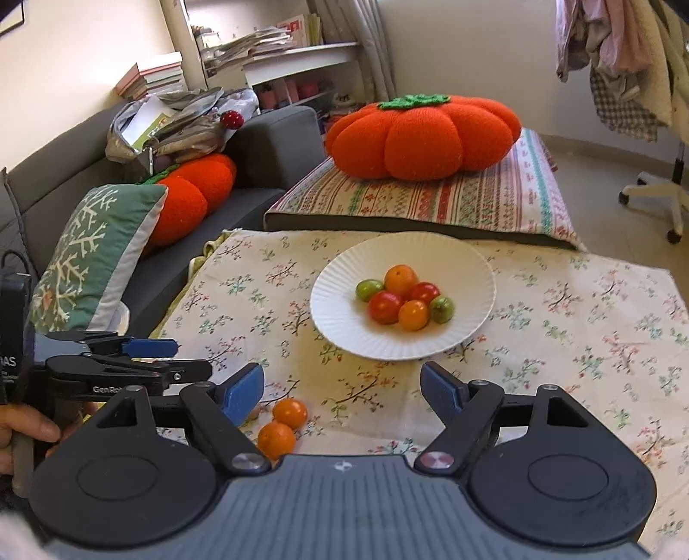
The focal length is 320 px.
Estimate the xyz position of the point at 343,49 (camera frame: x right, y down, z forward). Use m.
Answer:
(0.004, -1.377, 1.430)

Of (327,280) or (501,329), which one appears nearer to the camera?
(501,329)

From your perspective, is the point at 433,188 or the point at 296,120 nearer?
the point at 433,188

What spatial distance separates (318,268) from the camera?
1.580 feet

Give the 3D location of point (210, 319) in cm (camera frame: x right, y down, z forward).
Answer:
(-19.4, 4.0, 44.4)

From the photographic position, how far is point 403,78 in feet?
5.493

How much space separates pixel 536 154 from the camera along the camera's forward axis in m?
0.550

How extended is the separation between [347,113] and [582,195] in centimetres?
136.0

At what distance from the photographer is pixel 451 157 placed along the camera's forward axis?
417 mm

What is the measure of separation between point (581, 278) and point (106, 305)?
701 mm

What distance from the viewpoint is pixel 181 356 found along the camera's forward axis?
40.1 centimetres

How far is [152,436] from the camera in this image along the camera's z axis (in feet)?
0.189

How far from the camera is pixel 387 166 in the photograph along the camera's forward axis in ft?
1.542

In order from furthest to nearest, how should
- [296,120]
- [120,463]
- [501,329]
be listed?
1. [296,120]
2. [501,329]
3. [120,463]

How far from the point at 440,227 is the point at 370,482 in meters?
0.448

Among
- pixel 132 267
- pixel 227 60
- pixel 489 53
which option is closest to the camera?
pixel 132 267

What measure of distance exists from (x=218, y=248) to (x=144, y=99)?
0.695m

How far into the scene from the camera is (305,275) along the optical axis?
1.560 ft

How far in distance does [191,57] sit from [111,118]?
0.570 m

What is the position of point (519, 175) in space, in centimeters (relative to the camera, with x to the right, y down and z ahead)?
(29.8, -19.7, 45.6)

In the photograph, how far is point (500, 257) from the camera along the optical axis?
40.7 cm

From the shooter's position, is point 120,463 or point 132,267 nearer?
point 120,463

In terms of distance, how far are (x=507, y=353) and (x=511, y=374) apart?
0.026 meters
